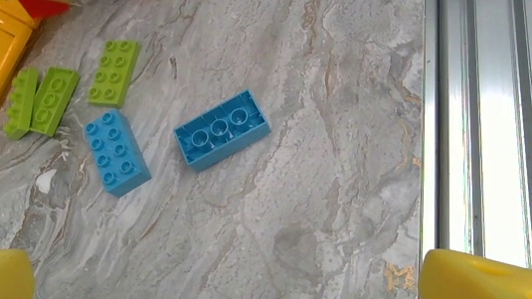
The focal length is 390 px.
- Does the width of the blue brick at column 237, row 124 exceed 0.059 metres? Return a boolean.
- false
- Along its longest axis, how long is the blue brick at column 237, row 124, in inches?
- 2.5 inches, roughly.
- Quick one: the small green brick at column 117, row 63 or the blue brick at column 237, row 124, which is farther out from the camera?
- That would be the small green brick.
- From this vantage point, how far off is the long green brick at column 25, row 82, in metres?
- I'd say 0.359 metres.
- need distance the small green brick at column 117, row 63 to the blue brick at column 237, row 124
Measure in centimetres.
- approx 13.4 centimetres
